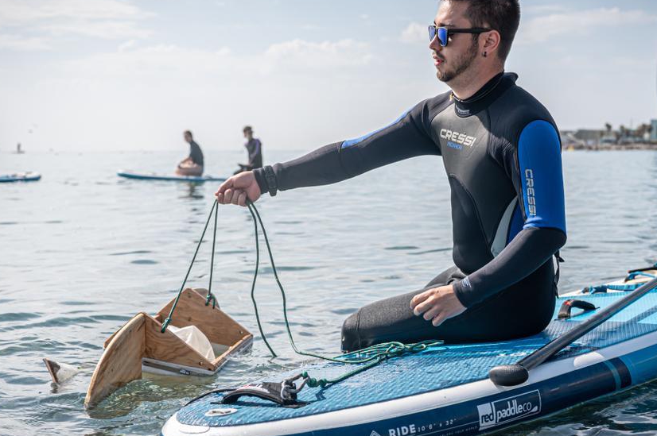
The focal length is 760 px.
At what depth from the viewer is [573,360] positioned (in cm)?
421

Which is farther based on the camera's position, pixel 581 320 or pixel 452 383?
pixel 581 320

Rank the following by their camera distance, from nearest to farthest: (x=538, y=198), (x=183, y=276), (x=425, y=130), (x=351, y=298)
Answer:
(x=538, y=198)
(x=425, y=130)
(x=351, y=298)
(x=183, y=276)

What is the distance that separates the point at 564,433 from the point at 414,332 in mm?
978

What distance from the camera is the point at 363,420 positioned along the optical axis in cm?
349

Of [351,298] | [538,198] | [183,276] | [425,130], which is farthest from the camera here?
[183,276]

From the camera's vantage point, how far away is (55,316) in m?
7.12

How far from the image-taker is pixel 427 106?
456cm

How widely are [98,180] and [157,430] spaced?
34071 mm

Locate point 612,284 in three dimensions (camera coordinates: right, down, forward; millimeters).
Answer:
(2319, 546, 6169)

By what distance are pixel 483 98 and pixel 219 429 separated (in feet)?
7.16

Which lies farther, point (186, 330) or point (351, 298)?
point (351, 298)

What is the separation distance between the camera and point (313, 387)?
3.83 metres

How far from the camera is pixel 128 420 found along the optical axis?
4.31 metres

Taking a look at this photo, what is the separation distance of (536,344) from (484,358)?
15.4 inches

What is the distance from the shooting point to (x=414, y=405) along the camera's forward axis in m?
3.60

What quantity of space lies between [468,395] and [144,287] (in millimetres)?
5802

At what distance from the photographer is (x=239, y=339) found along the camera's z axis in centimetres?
574

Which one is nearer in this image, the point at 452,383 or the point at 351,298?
the point at 452,383

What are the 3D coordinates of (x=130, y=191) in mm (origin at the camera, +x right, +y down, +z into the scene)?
(-6653, -878, 25729)

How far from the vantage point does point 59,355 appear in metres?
5.82

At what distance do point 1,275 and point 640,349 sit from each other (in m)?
7.82

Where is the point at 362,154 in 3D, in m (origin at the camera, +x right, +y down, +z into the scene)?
(0.21, -0.39, 4.66)
